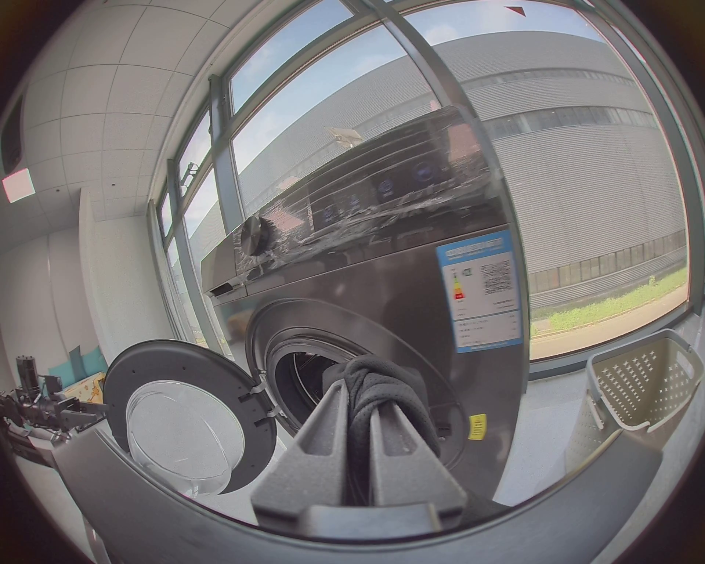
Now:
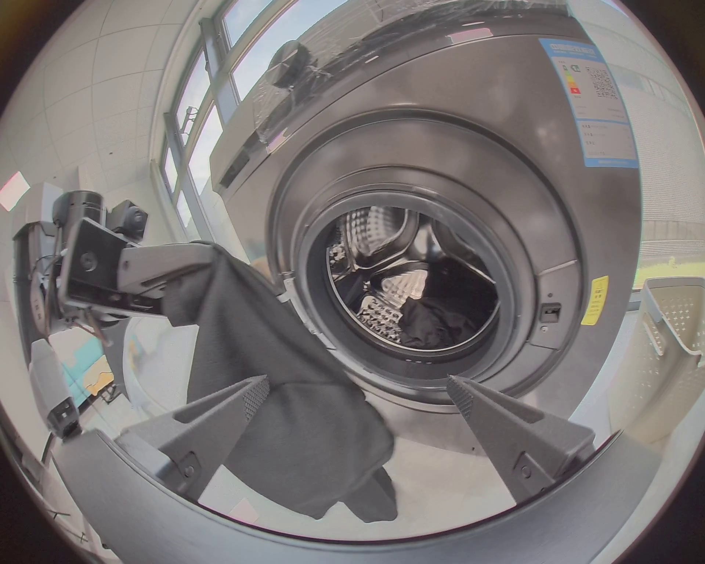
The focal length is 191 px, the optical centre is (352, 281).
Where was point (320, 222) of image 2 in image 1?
[284, 350]
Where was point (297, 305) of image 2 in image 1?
[270, 393]
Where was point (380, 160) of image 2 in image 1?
[318, 327]
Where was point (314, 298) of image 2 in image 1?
[281, 392]
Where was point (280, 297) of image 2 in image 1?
[256, 388]
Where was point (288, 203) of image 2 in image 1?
[262, 330]
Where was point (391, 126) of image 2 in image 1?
[323, 311]
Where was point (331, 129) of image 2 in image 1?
[287, 299]
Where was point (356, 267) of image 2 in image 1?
hidden
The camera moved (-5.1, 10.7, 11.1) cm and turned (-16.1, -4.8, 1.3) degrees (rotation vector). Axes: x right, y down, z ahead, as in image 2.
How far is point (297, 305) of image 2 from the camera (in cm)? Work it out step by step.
Match in image 1: (270, 393)
Lens distortion: too large to triangulate
Depth ≈ 36.7 cm
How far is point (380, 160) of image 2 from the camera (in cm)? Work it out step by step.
Match in image 1: (318, 327)
Lens distortion: too large to triangulate
Depth ≈ 16.3 cm
